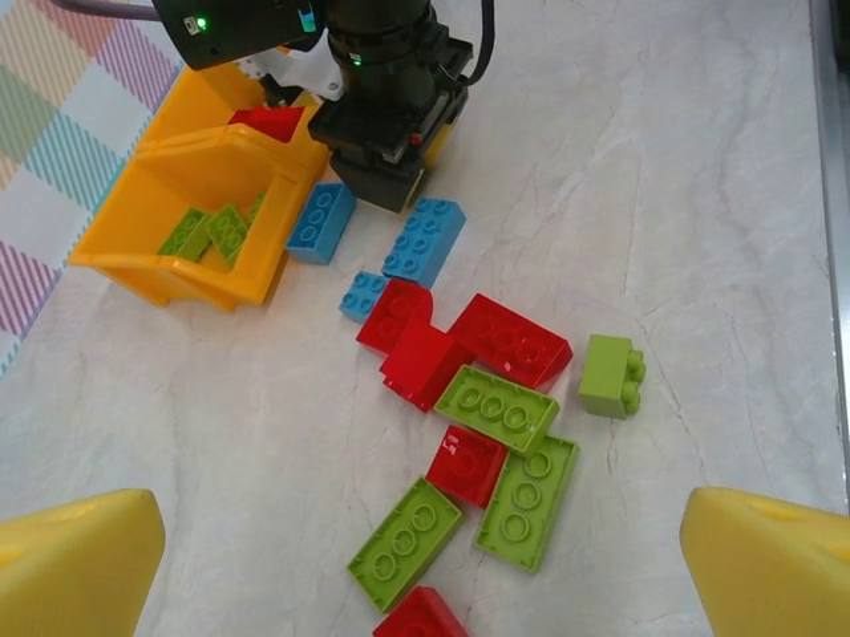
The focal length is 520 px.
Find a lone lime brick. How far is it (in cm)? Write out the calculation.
Location: (611, 376)
Endpoints: (605, 415), (620, 337)
Size in pixels = sqrt((620 - 605)^2 + (415 - 337)^2) = 79 px
Actual size: about 4.0 cm
Distance from the camera = focal length * actual size / size in pixels = 520 * 4.0 / 79 = 26.3 cm
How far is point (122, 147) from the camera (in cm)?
69.4
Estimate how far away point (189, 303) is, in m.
0.462
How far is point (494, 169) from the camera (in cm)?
37.9
